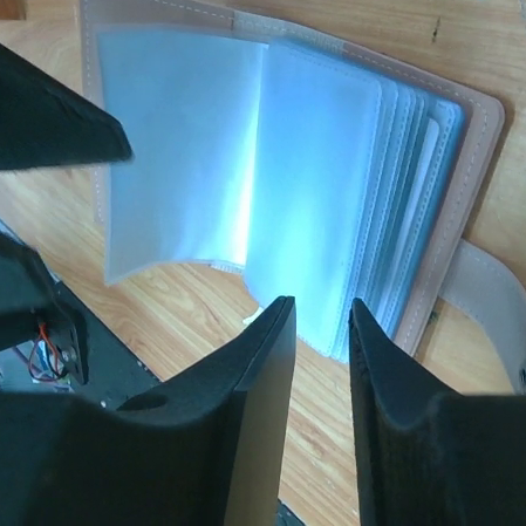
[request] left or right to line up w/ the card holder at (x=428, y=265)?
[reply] right
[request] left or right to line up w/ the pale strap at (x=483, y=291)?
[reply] right
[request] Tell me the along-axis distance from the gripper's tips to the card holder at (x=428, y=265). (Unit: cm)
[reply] 1.5
